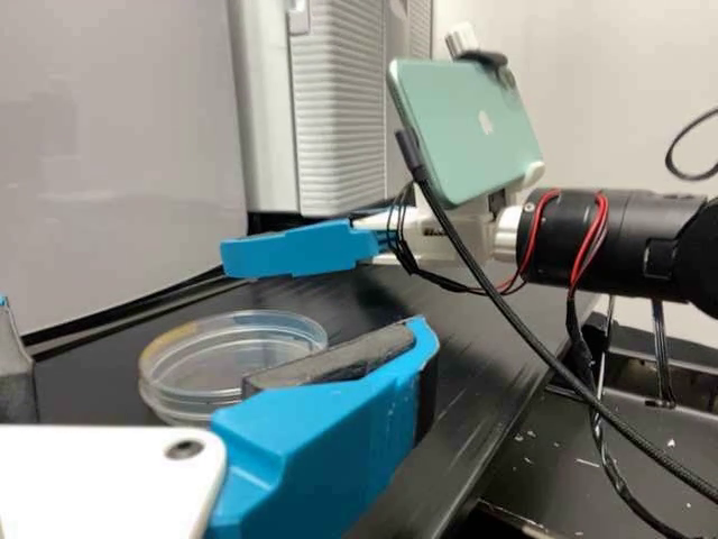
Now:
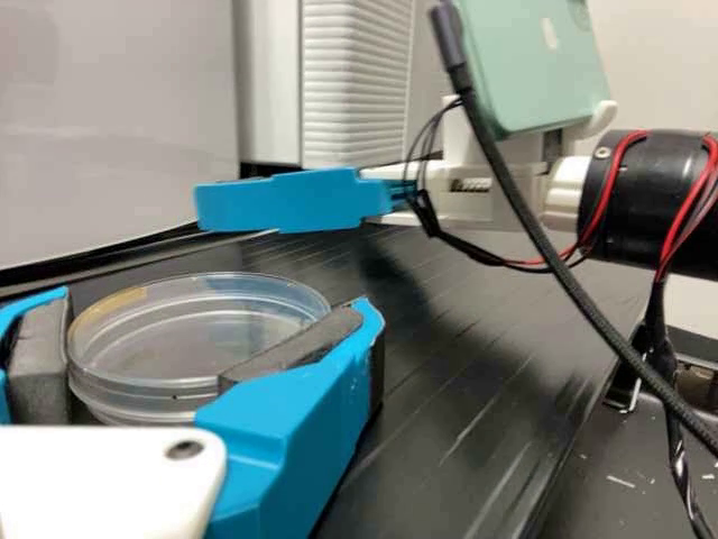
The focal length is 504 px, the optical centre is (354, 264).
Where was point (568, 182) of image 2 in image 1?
[508, 228]
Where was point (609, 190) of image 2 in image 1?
[534, 234]
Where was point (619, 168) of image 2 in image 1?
[541, 219]
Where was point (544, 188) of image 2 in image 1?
[492, 232]
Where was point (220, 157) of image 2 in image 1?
[230, 209]
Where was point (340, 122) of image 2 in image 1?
[330, 176]
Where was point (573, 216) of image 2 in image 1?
[514, 252]
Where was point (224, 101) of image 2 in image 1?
[231, 166]
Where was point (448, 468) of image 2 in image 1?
[430, 434]
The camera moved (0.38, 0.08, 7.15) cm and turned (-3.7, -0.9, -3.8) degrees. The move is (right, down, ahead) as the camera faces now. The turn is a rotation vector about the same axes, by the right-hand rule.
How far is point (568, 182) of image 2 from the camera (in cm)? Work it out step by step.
In image 1: (508, 228)
Lens distortion: small
With the camera's turn undone = (508, 228) rotated by (3.7, 0.9, 3.8) degrees = (521, 206)
Parallax in x = 521 - 568 = -47 px
Pixels from centre = 521 - 354 = 167 px
Depth = (focal length * move right - pixels from centre * move ahead) / parallax = (504 * 0.38 - 167 * 7.15) / (-47) = (191.52 - 1194.05) / (-47) = -1002.53 / (-47) = 21.3 cm
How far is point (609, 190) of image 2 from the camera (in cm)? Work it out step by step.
In image 1: (534, 234)
Lens distortion: small
With the camera's turn undone = (534, 234) rotated by (3.7, 0.9, 3.8) degrees = (547, 213)
Parallax in x = 547 - 609 = -62 px
Pixels from centre = 547 - 354 = 193 px
Depth = (focal length * move right - pixels from centre * move ahead) / parallax = (504 * 0.38 - 193 * 7.15) / (-62) = (191.52 - 1379.95) / (-62) = -1188.43 / (-62) = 19.2 cm
